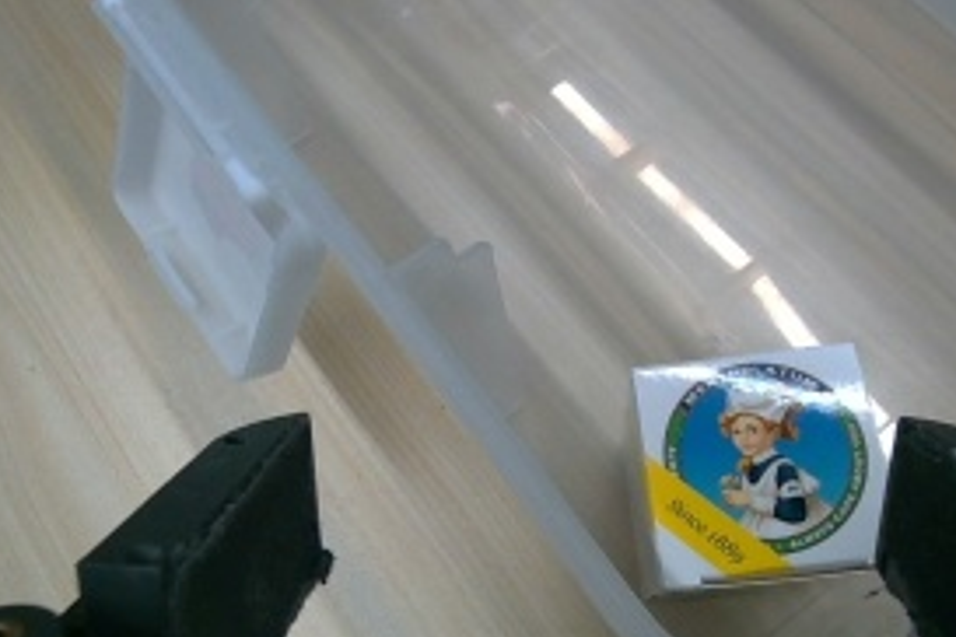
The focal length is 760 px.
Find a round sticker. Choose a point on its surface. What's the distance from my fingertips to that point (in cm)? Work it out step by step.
Where the fingertips would meet: at (591, 456), depth ~ 11.2 cm
Round sticker: at (765, 446), depth ~ 14.7 cm
Ahead = object depth - fingertip depth = 14.7 - 11.2 = 3.5 cm
Right of the fingertips ~ 3.6 cm
Down from the fingertips ~ 0.0 cm
Straight-line distance = sqrt(ahead**2 + right**2 + down**2) = sqrt(3.5**2 + 3.6**2 + 0.0**2) = 5.0 cm
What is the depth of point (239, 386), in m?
0.23
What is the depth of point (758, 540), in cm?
14.2
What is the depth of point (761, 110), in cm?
24.7
